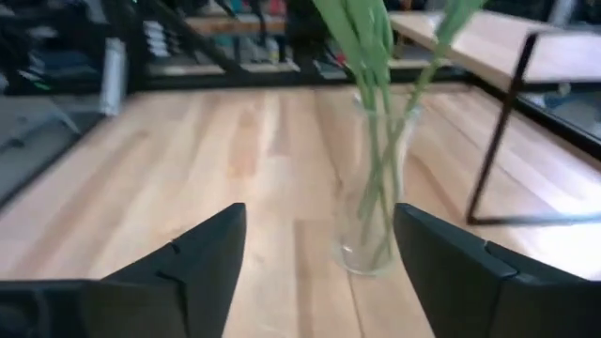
Input: How far in the gripper's pointing direction does the vase at (x=370, y=188) lie beyond the fingertips? Measure in centimetres.
Output: 11.2 cm.
Input: how far is the vase at (x=370, y=188) off the gripper centerline, left or right? Measure in centimetres.
Output: Right by 4.3 cm.
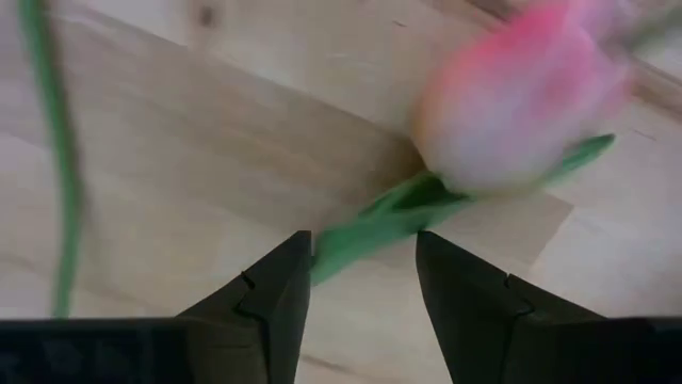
Input: How far in the gripper's pointing direction does the green stem at (x=367, y=230) lie beyond the fingertips? Measure in centimetres.
Output: 0.7 cm.
Input: how far is the pink tulip at (x=529, y=101) off the gripper centerline, left or right? Measure in centimetres.
Output: Right by 3.5 cm.
